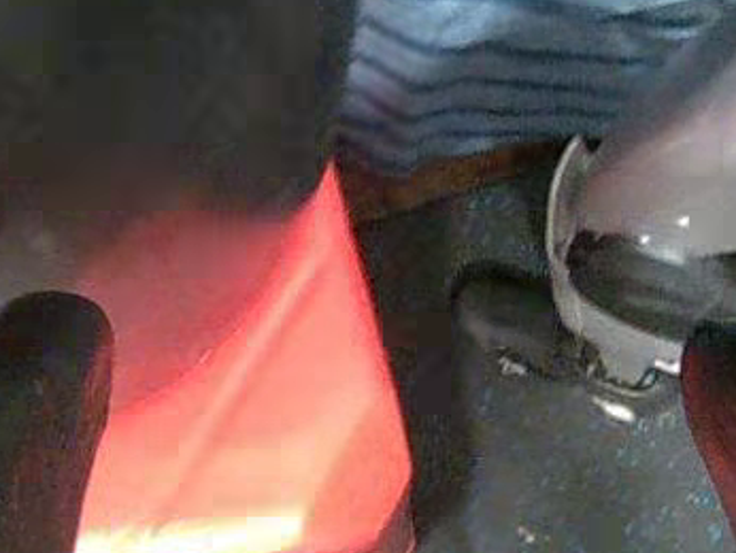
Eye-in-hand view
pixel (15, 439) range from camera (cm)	7
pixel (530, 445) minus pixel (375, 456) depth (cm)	39
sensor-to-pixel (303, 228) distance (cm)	29
